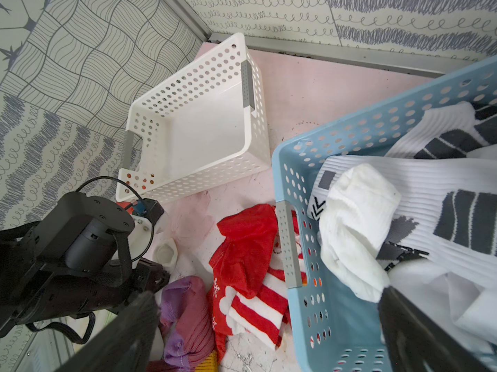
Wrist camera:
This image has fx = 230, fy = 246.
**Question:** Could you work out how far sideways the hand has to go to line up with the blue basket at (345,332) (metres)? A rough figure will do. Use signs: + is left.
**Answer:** -0.08

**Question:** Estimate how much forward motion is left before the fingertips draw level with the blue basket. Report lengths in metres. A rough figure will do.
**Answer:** 0.09

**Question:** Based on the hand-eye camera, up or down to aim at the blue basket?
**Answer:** down

